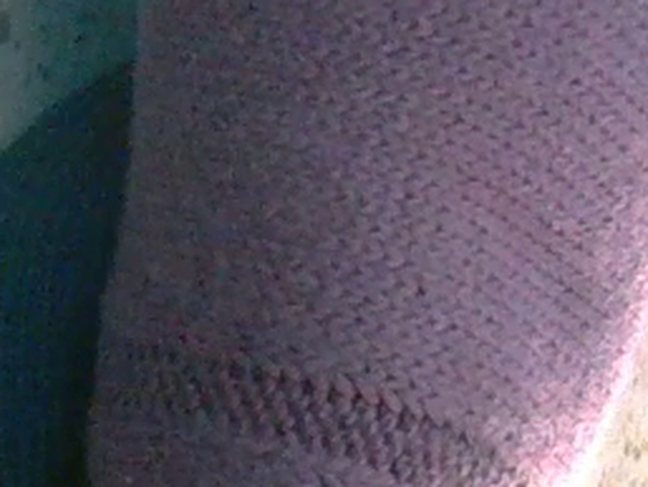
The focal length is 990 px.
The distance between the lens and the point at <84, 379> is 3.5 in.
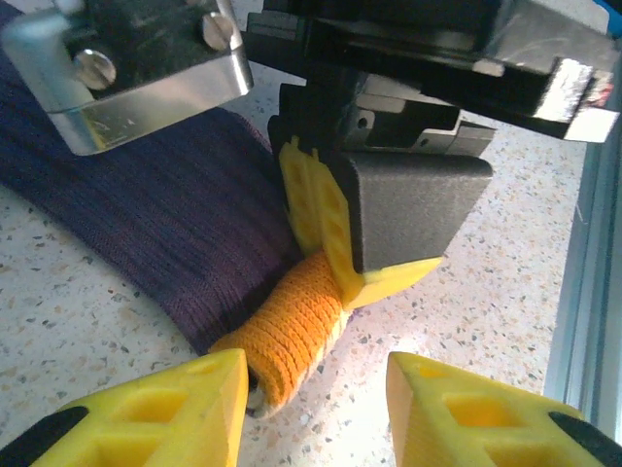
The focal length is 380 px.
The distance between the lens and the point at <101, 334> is 5.0 in.
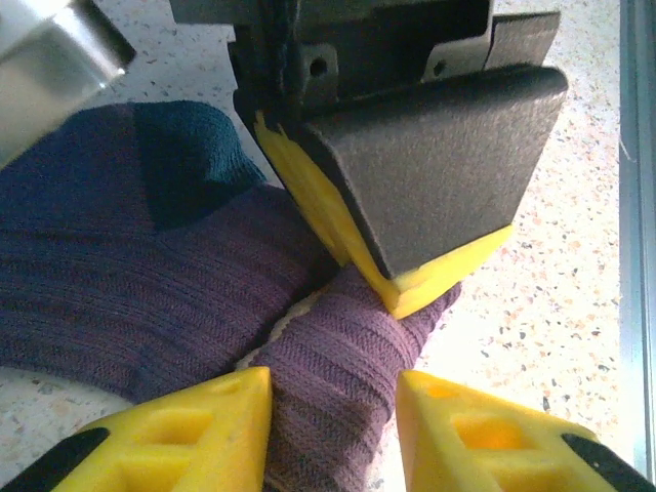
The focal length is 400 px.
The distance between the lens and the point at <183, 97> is 6.3 in.
